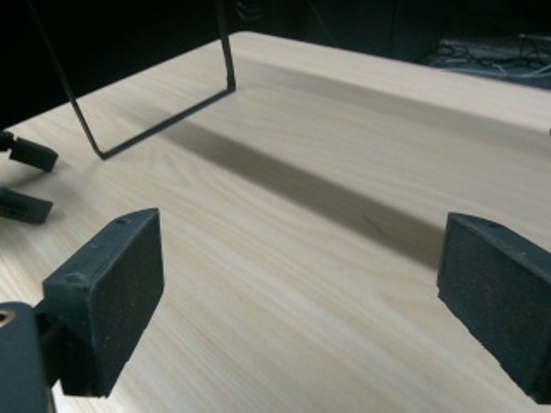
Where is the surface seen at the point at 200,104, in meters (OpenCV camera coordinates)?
(-0.090, -0.124, 0.449)

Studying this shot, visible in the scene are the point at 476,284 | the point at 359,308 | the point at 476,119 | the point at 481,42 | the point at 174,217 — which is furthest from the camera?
the point at 481,42

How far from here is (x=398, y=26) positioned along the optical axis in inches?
79.01

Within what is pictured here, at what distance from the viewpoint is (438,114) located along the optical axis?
0.393 metres

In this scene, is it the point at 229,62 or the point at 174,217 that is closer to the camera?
the point at 174,217

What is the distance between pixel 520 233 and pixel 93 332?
283 millimetres

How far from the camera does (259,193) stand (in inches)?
12.42

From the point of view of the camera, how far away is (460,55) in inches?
80.14

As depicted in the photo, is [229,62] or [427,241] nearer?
[427,241]

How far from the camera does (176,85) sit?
1.651ft

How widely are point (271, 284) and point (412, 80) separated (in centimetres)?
34.2

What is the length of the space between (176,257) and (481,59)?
86.70 inches

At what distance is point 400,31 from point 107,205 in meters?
2.124

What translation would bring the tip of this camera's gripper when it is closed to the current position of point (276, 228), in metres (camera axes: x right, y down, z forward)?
(-0.005, 0.008, 0.171)

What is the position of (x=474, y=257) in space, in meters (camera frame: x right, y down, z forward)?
(0.046, 0.012, 0.088)

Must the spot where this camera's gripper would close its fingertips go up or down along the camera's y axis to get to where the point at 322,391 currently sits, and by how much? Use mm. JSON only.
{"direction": "down", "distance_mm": 87}

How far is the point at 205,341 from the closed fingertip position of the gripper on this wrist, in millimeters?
135

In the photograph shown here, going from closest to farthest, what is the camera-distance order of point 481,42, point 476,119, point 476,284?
1. point 476,284
2. point 476,119
3. point 481,42

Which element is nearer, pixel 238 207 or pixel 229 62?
pixel 238 207

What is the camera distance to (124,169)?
359mm

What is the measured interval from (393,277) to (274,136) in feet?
0.649

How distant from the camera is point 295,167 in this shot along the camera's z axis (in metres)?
0.340

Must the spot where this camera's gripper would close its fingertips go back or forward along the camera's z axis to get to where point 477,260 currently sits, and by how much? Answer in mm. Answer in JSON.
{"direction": "back", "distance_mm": 26}

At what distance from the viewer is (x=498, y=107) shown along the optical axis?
1.292 feet

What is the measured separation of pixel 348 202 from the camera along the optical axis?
0.300 metres

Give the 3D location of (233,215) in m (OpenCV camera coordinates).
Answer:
(-0.034, 0.008, 0.297)

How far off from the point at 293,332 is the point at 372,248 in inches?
3.32
